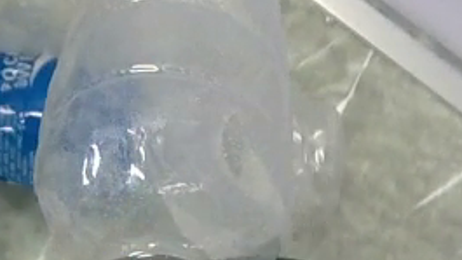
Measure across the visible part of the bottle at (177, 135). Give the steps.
Actual span ≈ 5.9 cm
Endpoints: (42, 131), (291, 139)
Apparent span = √((291 − 42)² + (139 − 131)²) = 249 px
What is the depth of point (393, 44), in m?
0.40
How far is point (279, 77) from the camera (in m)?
0.17
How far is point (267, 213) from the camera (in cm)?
15.6
